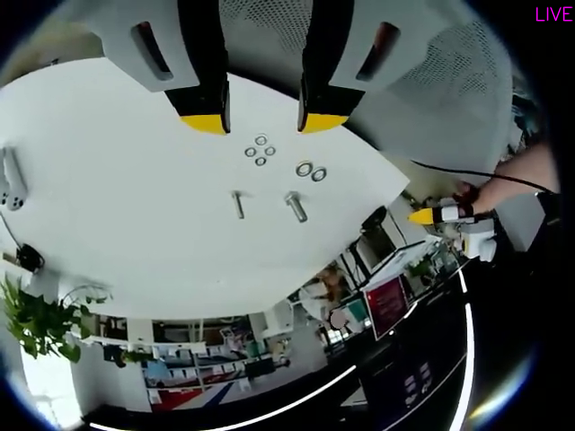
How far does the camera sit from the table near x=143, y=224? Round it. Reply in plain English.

Looks like 0.33 metres.

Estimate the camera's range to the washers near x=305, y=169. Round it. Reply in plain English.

The camera is 0.36 metres from the washers near x=305, y=169.

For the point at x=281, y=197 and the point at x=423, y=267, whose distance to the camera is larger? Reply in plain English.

My answer is the point at x=423, y=267.

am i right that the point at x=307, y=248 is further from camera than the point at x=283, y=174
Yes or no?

Yes

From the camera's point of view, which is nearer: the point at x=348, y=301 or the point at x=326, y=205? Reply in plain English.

The point at x=326, y=205 sits closer.

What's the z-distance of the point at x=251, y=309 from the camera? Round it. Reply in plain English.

That's 1.08 metres.

